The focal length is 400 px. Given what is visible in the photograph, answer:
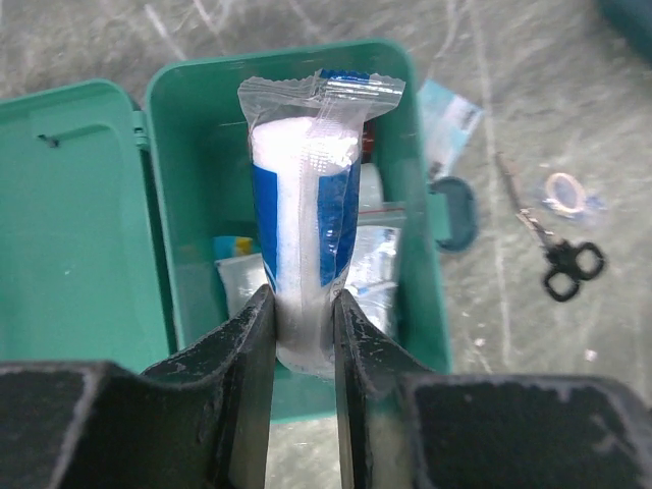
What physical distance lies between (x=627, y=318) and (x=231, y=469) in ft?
1.381

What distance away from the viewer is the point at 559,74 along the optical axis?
14.14 inches

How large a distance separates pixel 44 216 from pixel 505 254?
1.214 feet

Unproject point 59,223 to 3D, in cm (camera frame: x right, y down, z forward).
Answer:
(-18.1, -1.6, 27.0)

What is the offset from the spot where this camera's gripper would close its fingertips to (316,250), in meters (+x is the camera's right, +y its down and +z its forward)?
(-0.004, -0.018, -0.034)

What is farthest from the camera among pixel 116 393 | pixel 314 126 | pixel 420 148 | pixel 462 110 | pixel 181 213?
pixel 462 110

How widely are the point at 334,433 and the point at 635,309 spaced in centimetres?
30.2

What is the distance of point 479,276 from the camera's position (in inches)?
14.22

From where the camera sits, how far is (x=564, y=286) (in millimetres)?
363

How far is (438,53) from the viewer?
1.163 feet

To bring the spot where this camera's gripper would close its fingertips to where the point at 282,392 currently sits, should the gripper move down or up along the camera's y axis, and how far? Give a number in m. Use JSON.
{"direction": "down", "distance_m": 0.077}

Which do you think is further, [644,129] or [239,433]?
[644,129]

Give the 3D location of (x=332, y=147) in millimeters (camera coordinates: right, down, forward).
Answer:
(2, -26, 103)

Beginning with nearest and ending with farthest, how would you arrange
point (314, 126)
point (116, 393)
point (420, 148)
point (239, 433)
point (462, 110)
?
point (116, 393) → point (239, 433) → point (314, 126) → point (420, 148) → point (462, 110)

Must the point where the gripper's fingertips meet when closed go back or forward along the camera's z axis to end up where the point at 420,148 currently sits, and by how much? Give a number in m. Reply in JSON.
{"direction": "forward", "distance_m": 0.082}

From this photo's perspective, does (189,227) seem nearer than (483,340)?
Yes

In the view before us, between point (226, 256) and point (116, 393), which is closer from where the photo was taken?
point (116, 393)

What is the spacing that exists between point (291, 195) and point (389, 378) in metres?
0.056

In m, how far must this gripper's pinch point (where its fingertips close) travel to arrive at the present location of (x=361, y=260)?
0.133

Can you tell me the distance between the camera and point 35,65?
1.121 ft

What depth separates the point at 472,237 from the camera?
0.829 ft

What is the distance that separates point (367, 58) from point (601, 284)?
0.986 ft

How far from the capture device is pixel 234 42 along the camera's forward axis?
1.141 ft

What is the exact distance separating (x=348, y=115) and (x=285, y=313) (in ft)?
0.205

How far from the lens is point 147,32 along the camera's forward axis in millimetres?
345

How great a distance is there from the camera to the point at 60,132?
9.98 inches

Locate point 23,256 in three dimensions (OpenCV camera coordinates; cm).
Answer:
(-21.2, 0.6, 27.8)
